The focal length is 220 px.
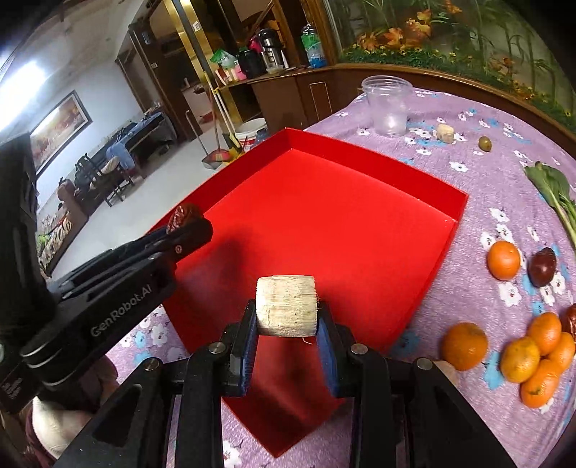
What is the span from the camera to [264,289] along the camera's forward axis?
10.9 centimetres

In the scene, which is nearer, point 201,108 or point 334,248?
point 334,248

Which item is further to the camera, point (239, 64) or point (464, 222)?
point (239, 64)

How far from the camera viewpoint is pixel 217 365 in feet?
0.230

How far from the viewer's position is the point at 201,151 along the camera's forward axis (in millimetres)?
2548

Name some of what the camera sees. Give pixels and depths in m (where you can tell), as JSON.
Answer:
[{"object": "dark plum-like fruit", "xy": [542, 267]}, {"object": "olive-green fruit", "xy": [485, 143]}, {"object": "clear plastic cup", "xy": [389, 104]}, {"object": "small pale chunk", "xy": [445, 133], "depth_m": 0.227}, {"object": "purple flowered tablecloth", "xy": [504, 151]}, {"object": "leafy green vegetable", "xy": [551, 187]}]

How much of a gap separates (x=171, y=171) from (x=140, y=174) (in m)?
0.760

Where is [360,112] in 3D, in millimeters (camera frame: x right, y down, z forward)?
(138, -249, 334)

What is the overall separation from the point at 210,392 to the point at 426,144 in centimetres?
35.3

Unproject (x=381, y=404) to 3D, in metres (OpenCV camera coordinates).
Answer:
(0.028, 0.046, 0.048)

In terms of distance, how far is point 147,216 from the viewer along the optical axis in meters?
1.982

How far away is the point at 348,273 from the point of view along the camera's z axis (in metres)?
0.164

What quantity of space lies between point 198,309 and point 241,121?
2057 millimetres

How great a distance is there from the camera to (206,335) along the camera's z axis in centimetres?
16.0

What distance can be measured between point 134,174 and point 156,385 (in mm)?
3770

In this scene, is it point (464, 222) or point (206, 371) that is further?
point (464, 222)

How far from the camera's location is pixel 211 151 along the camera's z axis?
2.409 metres

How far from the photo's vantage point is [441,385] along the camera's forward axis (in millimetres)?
50
